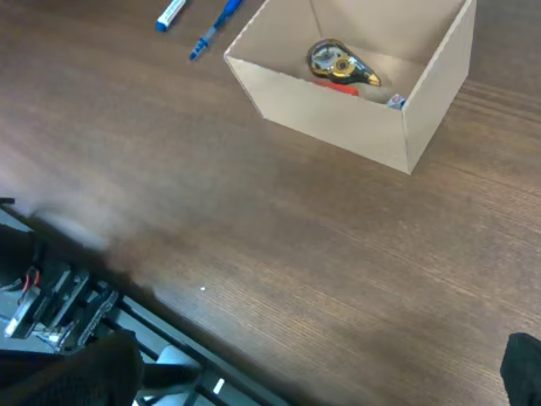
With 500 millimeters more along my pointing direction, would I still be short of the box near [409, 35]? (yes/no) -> No.
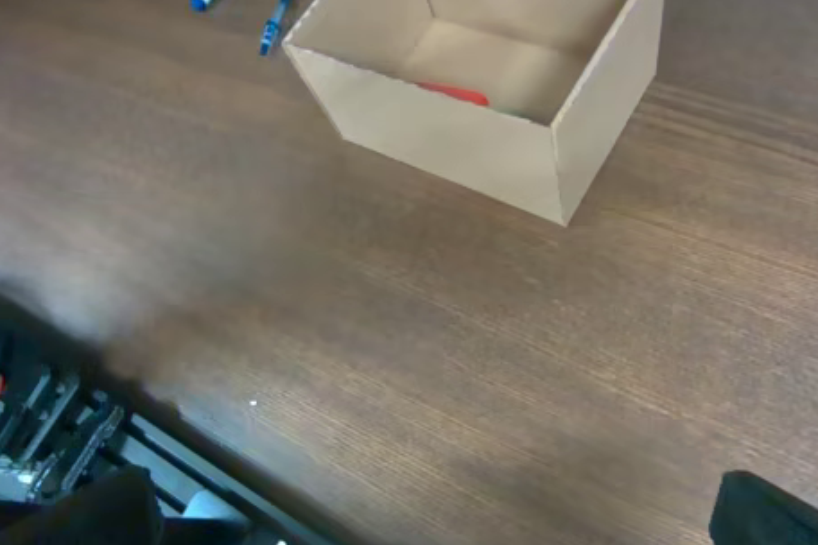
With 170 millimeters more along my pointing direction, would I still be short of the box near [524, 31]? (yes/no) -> Yes.
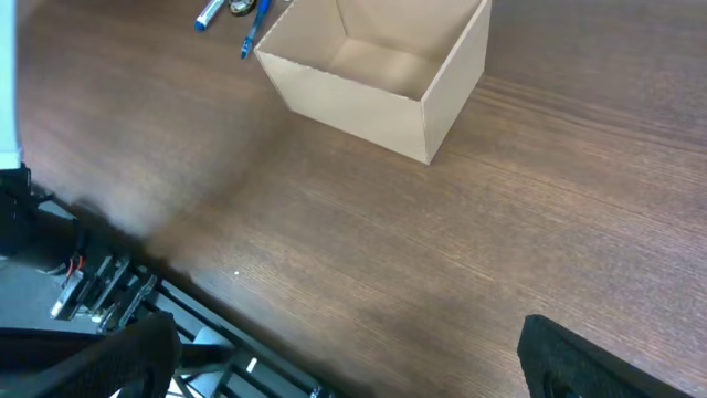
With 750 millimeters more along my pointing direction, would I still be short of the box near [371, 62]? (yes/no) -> No.
